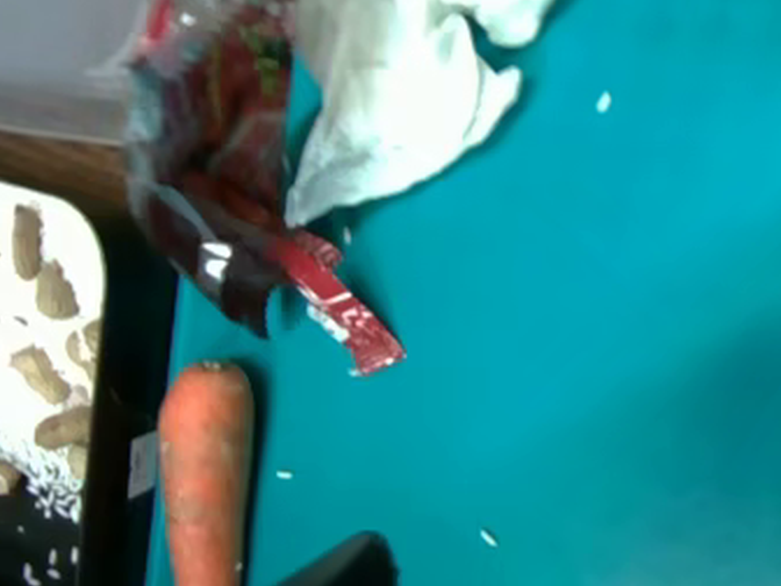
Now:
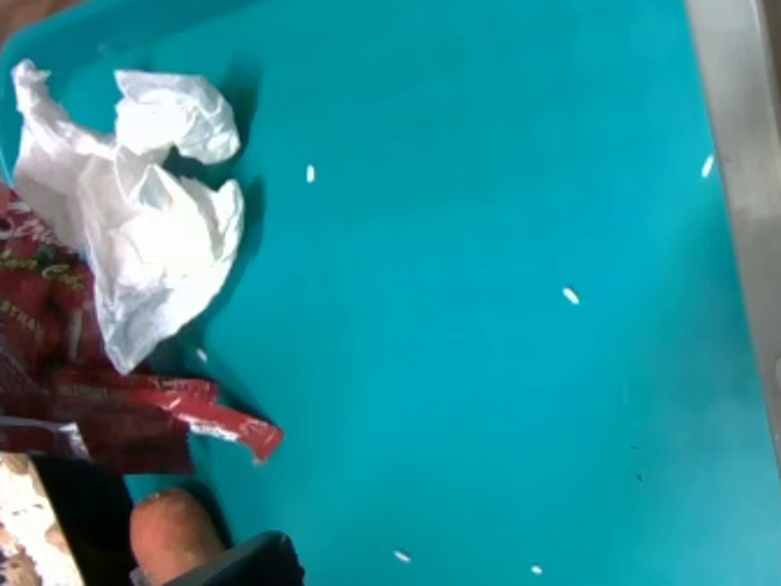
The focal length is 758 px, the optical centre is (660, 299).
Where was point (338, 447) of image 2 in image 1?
[467, 393]
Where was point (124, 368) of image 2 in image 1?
[293, 220]
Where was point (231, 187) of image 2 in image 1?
[515, 76]
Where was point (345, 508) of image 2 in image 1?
[438, 460]
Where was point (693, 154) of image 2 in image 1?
out of view
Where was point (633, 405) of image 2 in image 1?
out of view
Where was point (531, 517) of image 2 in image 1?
[675, 550]
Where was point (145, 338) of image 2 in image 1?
[326, 197]
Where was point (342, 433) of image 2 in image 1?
[482, 380]
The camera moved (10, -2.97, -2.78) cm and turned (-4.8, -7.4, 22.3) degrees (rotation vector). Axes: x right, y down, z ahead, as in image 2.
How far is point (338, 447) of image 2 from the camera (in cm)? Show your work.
Match in image 1: (467, 393)
Lens distortion: small
With the camera's turn undone = (467, 393) rotated by (4.8, 7.4, -22.3) degrees = (604, 375)
Disparity in x = 604 − 338 = 266 px
Pixels from centre = 604 − 660 = -56 px
Depth = (focal length × move right − pixels from centre × move ahead) ÷ disparity = (758 × 10 − (-56) × (-2.78)) ÷ 266 = (7580 − 155.68) ÷ 266 = 7424.32 ÷ 266 = 27.9 cm
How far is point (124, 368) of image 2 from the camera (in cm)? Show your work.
Match in image 1: (293, 220)
Lens distortion: too large to triangulate
Estimated depth ≈ 25.5 cm
